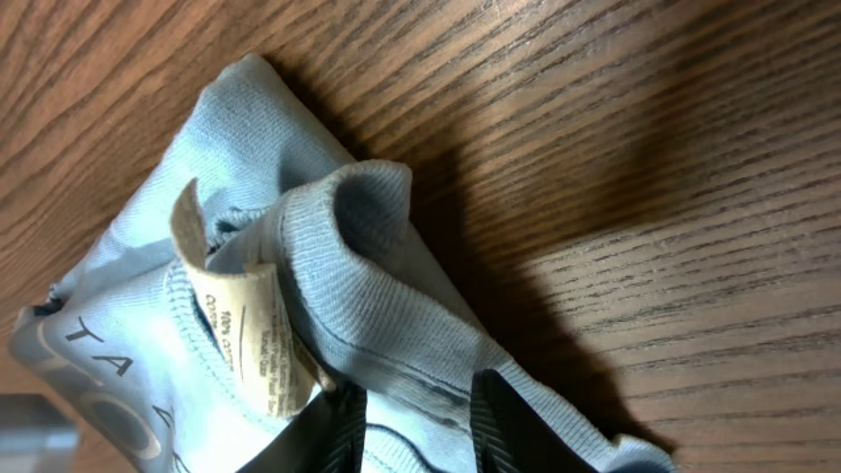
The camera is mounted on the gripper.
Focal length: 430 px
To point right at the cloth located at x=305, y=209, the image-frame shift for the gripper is up.
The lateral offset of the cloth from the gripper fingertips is 2.1 centimetres to the left.
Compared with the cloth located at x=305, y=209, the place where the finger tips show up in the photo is lower.
